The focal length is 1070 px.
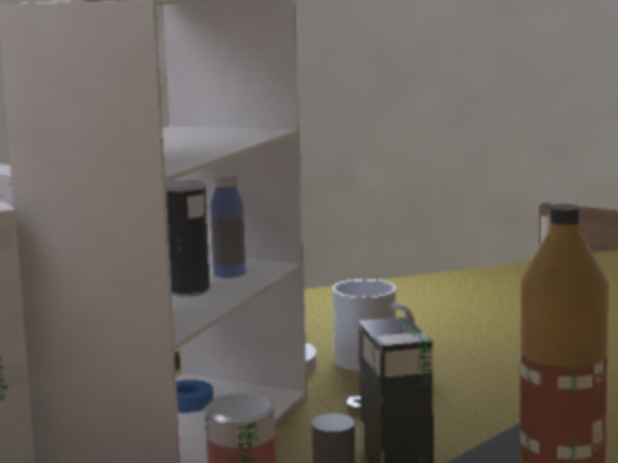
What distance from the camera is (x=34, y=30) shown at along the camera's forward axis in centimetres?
108.4

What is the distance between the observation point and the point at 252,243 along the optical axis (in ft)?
4.70

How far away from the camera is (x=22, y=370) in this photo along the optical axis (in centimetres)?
116.9

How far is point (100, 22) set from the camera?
3.449ft

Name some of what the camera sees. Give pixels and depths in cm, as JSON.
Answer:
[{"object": "can", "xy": [241, 445], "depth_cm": 111.7}, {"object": "bottle", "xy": [227, 226], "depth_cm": 133.7}]

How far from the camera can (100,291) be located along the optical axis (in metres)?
1.12

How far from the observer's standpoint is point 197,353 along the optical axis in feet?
4.95

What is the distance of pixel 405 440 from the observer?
3.950ft

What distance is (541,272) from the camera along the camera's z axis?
111.1 cm
